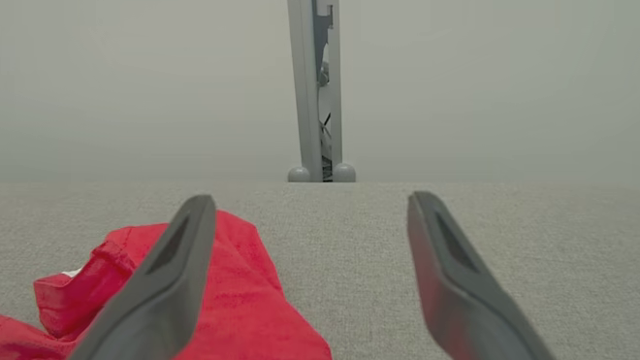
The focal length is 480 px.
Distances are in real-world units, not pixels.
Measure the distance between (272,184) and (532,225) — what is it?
254 millimetres

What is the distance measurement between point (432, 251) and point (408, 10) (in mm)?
648

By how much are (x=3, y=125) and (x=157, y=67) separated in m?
0.309

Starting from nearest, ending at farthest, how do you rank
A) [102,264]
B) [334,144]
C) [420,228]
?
[420,228] < [102,264] < [334,144]

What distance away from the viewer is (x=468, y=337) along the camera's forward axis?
80 mm

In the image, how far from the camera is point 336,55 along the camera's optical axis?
0.724 metres

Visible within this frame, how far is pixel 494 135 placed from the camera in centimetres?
76.4

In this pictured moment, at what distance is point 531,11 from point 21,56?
0.780 meters

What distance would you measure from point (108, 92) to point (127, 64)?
0.207ft

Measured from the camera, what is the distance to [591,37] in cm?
67.2

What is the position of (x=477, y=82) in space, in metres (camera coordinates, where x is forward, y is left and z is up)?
(0.723, -0.237, 0.145)

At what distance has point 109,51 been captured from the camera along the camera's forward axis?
0.731m

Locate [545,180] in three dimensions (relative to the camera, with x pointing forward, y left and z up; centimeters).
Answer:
(79.3, -36.3, -0.2)

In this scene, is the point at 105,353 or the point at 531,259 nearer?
the point at 105,353

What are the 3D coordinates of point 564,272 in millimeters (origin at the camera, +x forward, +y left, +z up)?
(373, -182, -68)

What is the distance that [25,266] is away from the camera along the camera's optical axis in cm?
39.4

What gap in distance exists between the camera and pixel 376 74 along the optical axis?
2.405 feet

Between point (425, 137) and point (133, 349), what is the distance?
73.9 centimetres

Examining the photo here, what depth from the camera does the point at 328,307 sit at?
1.125 feet

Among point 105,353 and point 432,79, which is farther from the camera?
point 432,79

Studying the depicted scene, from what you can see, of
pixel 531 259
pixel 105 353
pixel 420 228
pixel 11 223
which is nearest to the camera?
pixel 105 353

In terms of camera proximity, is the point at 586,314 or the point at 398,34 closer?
the point at 586,314

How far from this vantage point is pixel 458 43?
2.283 ft
